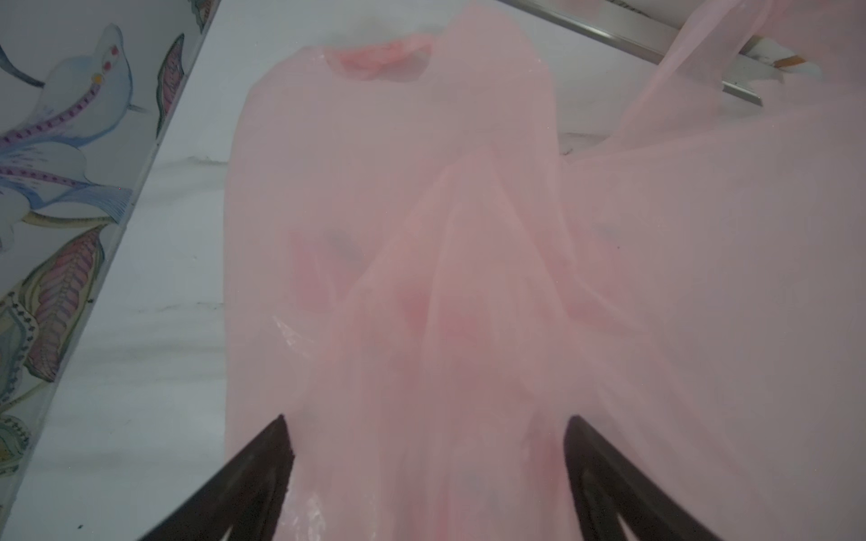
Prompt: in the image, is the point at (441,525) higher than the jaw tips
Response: No.

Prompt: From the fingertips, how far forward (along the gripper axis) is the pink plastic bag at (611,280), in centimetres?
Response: 11.4 centimetres.

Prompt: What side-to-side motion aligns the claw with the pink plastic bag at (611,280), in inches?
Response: 4.9 inches to the right, approximately.

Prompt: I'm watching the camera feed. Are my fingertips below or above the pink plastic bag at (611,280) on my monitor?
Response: In the image, the fingertips are below the pink plastic bag at (611,280).

